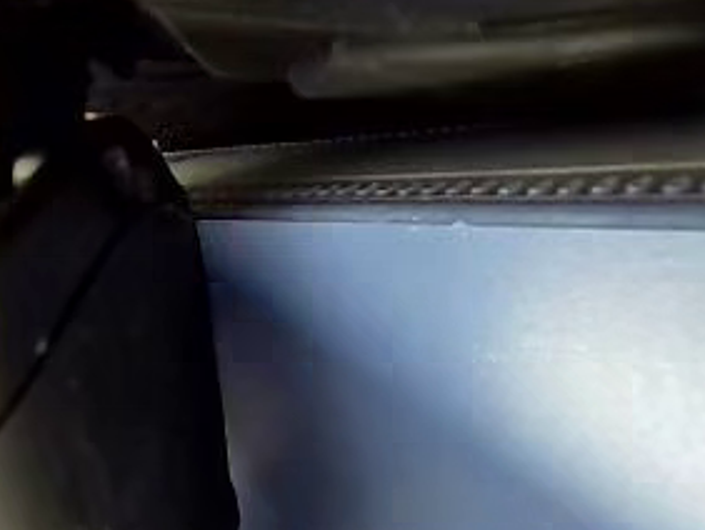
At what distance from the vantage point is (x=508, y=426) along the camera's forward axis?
67mm

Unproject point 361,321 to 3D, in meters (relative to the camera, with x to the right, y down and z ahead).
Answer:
(0.001, 0.005, 0.071)

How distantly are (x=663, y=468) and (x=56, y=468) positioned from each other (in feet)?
0.156

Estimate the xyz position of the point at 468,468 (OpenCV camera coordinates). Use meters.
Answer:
(0.011, 0.020, 0.072)

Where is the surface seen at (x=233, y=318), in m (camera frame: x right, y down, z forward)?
(-0.013, 0.006, 0.080)

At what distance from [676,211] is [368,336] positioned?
2.9 centimetres

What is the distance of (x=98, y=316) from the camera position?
0.058m

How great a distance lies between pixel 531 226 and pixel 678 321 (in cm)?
1.3

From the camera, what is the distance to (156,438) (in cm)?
6.6

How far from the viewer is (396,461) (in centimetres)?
7.6

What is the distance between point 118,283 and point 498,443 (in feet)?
0.120

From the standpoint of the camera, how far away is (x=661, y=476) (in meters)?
0.061

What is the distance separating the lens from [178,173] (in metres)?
0.088

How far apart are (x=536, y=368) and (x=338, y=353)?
0.066ft

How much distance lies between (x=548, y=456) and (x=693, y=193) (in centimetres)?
2.6

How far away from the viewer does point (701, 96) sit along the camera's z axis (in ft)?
0.205

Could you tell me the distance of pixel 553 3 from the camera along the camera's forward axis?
0.165 feet

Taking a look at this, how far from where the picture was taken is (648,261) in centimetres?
5.6
